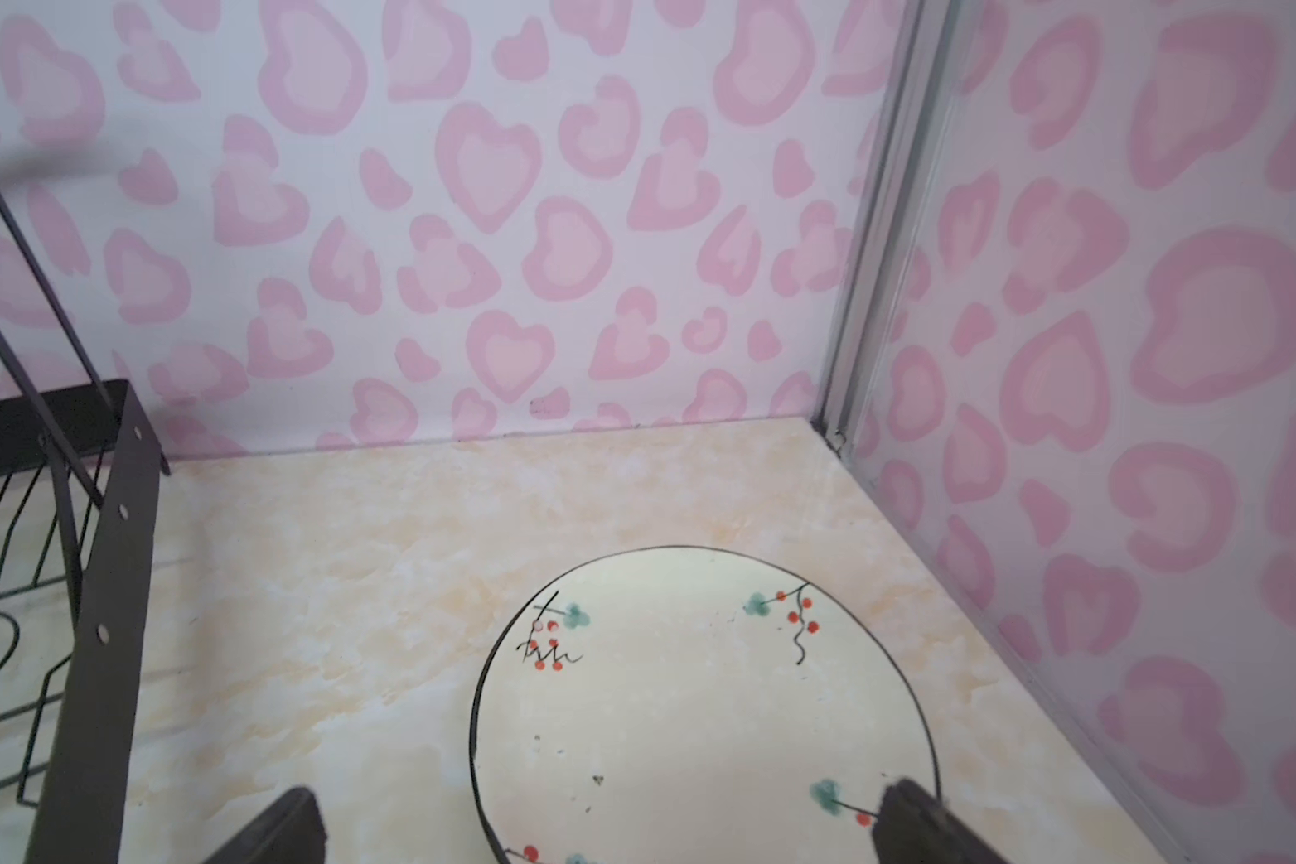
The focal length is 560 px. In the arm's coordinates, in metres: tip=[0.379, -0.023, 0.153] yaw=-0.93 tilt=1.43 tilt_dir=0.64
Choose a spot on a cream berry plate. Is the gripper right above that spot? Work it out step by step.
Cream berry plate: pixel (700, 732)
Where the gripper would land: below the picture
Error right in the picture ≈ 0.048 m
Error up in the picture ≈ 0.110 m
Picture right, in the arm's axes = (cos(yaw), sin(yaw)) = (cos(-0.93), sin(-0.93)) = (0.598, -0.802)
Picture up, in the arm's axes = (-sin(yaw), cos(yaw)) = (0.802, 0.598)
Move = error right × picture right + error up × picture up = 0.048 × (0.598, -0.802) + 0.110 × (0.802, 0.598) = (0.117, 0.027) m
Target = tip + move = (0.379, -0.023) + (0.117, 0.027) = (0.496, 0.004) m
Distance to move = √(0.117² + 0.027²) = 0.120 m
Lined up (within 0.02 m)? 0.120 ≥ 0.02, so no
